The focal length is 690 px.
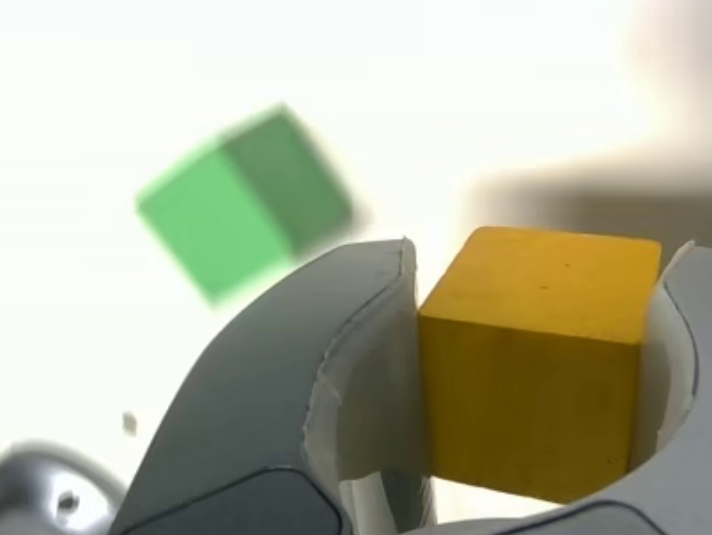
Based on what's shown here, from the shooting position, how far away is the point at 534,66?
0.19 m

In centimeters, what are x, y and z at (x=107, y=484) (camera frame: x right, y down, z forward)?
(-12.5, 11.0, 35.4)

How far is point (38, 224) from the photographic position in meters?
0.29

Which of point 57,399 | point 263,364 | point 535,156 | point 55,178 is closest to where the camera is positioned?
point 263,364

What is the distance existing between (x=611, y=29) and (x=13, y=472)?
345 millimetres

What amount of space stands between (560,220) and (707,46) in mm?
60

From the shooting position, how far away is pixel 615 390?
0.336ft

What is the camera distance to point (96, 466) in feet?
1.17

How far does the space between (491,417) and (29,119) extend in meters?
0.22

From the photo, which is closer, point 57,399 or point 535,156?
point 535,156

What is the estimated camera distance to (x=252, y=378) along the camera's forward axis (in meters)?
0.09

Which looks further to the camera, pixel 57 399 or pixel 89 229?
pixel 57 399

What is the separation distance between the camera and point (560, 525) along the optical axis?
0.193 ft

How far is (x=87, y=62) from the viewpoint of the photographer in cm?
24.5

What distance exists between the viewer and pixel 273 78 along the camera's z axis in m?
0.22

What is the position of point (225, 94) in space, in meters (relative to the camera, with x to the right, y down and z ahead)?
(-0.041, -0.055, 0.230)

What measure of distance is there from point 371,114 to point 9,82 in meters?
0.14

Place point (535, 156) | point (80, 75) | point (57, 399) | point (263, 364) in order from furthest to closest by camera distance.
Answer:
point (57, 399)
point (80, 75)
point (535, 156)
point (263, 364)

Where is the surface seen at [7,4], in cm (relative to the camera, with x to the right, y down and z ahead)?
(-11.6, -8.8, 24.7)

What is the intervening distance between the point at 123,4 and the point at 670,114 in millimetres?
170

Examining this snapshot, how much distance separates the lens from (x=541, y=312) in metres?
0.11

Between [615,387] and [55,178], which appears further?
[55,178]

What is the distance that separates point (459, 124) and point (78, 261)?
0.567ft
